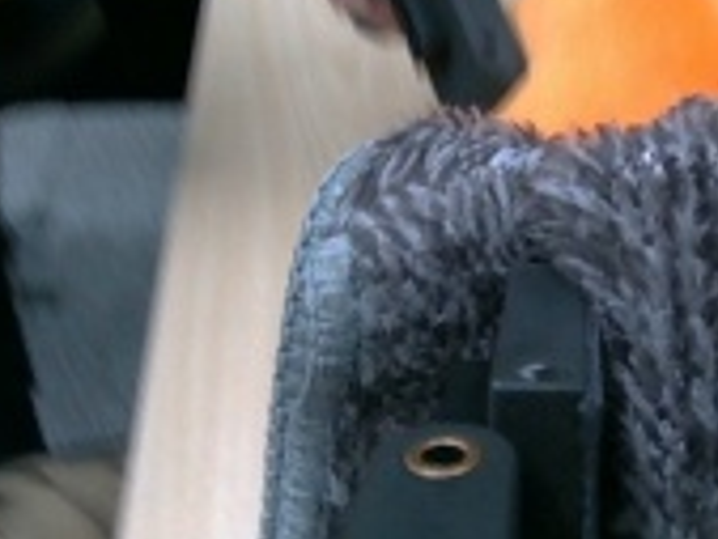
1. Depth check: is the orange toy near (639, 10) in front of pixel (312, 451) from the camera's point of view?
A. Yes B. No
B
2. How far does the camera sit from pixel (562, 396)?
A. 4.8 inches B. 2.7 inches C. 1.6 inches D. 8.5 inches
B
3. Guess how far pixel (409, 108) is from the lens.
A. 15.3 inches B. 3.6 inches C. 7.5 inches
A
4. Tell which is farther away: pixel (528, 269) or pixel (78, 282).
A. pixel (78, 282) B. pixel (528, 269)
A
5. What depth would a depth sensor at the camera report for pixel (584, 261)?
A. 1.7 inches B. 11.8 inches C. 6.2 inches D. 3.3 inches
D
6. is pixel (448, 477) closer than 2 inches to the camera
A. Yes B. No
B
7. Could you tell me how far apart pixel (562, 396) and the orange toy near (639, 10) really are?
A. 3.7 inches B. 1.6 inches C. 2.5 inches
A
